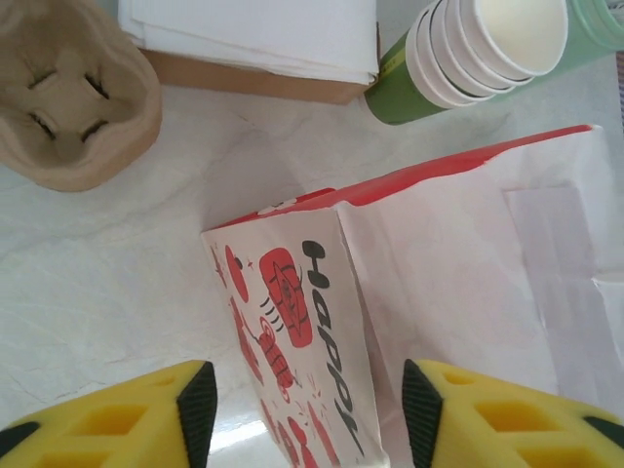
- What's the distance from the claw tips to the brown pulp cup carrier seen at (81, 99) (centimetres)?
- Right now, the brown pulp cup carrier seen at (81, 99) is 26.7 centimetres from the gripper tips.
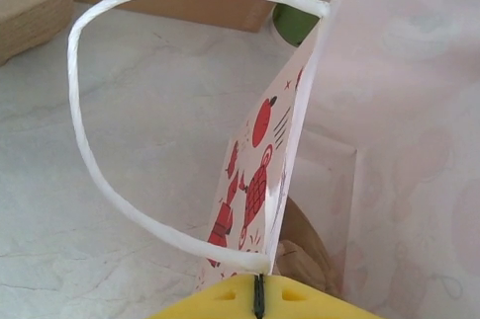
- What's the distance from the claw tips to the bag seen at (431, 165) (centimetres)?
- Right now, the bag seen at (431, 165) is 21.4 centimetres from the gripper tips.
